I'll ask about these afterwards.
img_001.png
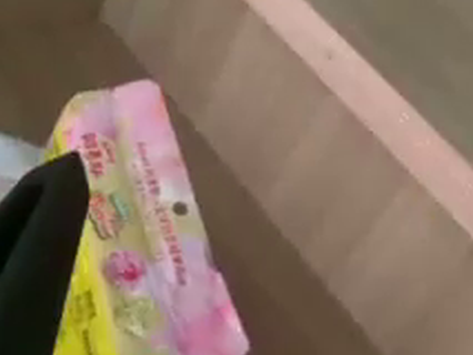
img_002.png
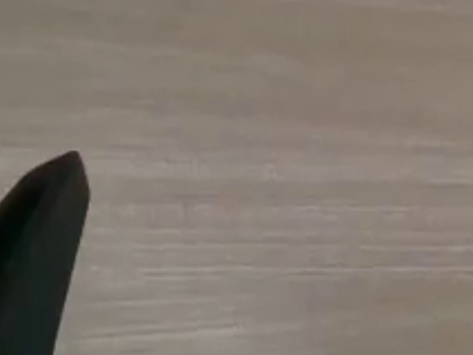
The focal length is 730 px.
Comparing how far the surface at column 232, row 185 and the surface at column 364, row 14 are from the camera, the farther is the surface at column 364, row 14.
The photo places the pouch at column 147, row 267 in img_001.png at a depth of 32.9 centimetres.
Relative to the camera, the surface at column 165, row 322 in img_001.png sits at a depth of 31.1 centimetres.
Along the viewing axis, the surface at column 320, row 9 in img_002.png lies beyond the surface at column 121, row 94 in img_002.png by 6.8 centimetres.
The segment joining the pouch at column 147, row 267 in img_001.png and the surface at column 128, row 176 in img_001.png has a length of 5.0 centimetres.
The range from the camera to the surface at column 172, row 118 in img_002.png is 42.3 centimetres.
